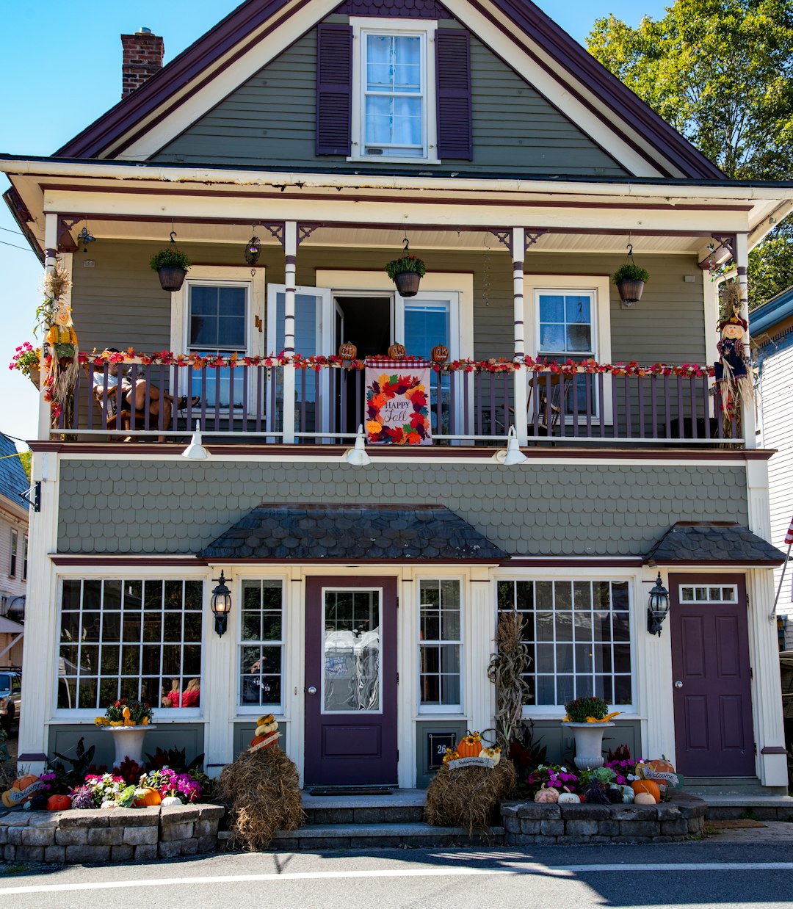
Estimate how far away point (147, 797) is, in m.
9.508
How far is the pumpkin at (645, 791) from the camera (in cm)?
987.1
